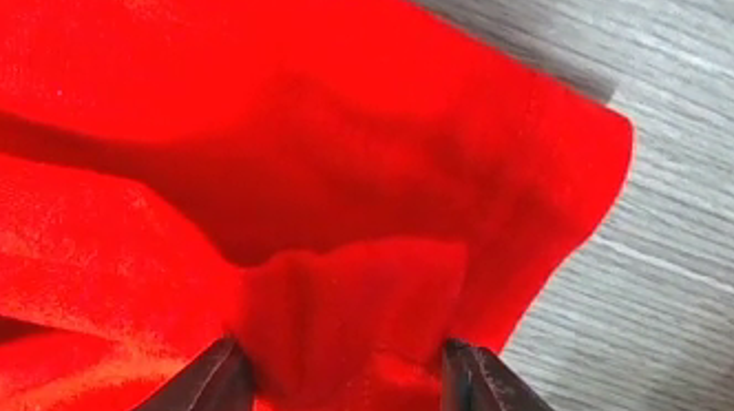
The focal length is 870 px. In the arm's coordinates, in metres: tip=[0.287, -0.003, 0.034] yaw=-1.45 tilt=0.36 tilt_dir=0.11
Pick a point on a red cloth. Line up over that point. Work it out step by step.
Red cloth: pixel (100, 104)
Where the gripper would land: (349, 345)
Offset right in the picture ≈ -0.041 m
Offset up in the picture ≈ 0.040 m
Picture right, in the arm's axes = (cos(yaw), sin(yaw)) = (cos(-1.45), sin(-1.45)) = (0.121, -0.993)
Picture up, in the arm's axes = (-sin(yaw), cos(yaw)) = (0.993, 0.121)
Move = offset right × picture right + offset up × picture up = -0.041 × (0.121, -0.993) + 0.040 × (0.993, 0.121) = (0.035, 0.046) m
New position = tip + move = (0.287, -0.003) + (0.035, 0.046) = (0.322, 0.043) m
Length of the move = √(0.035² + 0.046²) = 0.058 m
Lined up before the move (within 0.02 m)? 0.058 ≥ 0.02, so no
